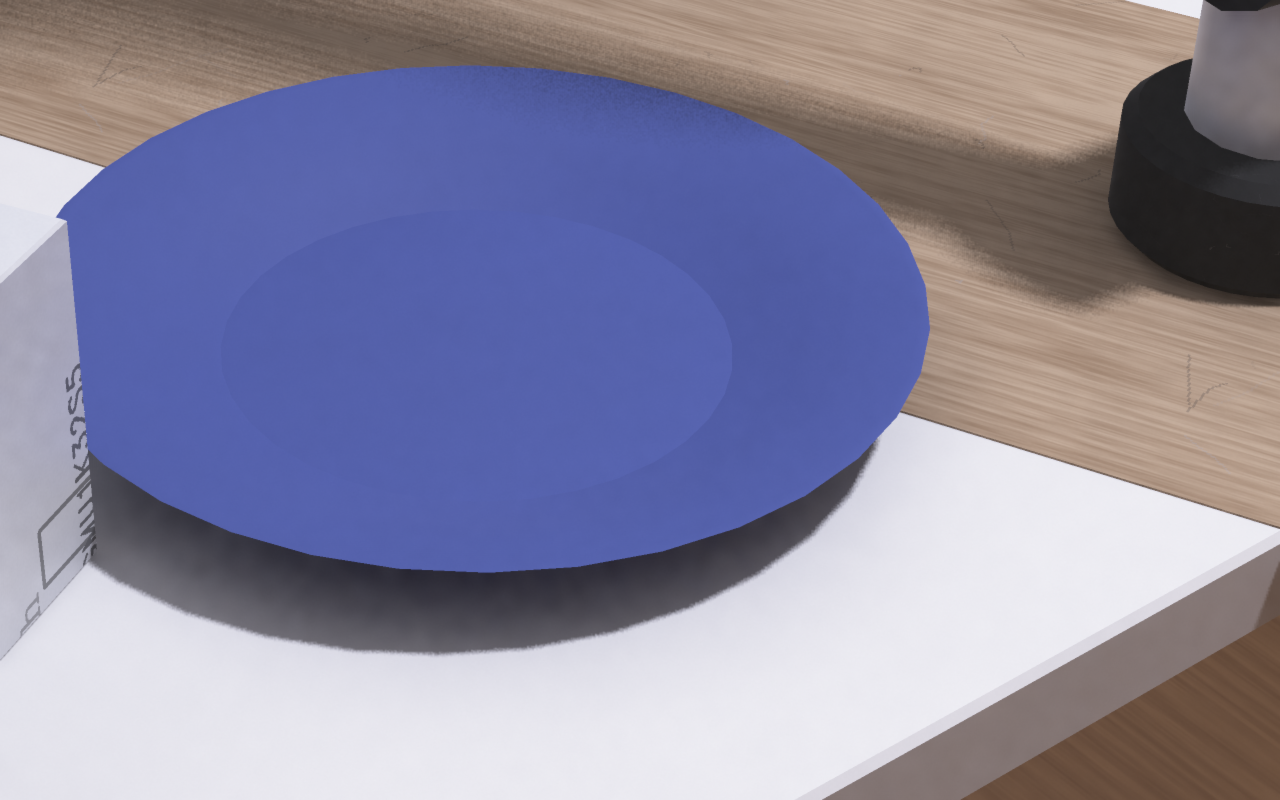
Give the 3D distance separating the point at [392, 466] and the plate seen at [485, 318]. It's about 2.6 inches.
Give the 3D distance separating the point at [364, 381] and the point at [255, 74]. It's about 6.5 inches.
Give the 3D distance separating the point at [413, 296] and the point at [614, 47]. It's about 6.1 inches.
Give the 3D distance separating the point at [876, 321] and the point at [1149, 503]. It's about 3.2 inches.
